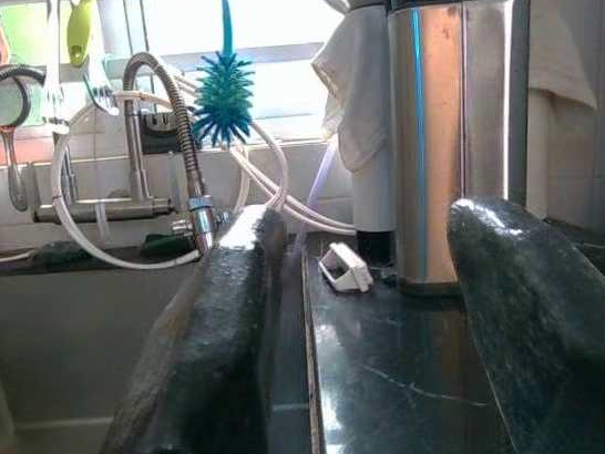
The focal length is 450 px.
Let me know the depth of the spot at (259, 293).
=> The camera is 63 mm from the spot at (259, 293).
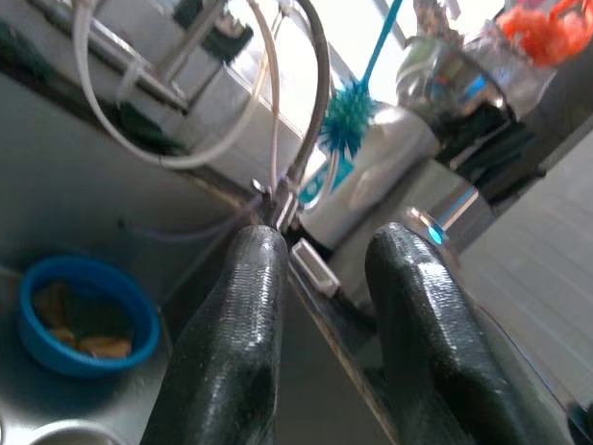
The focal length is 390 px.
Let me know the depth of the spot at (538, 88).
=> The camera is 497 mm from the spot at (538, 88).
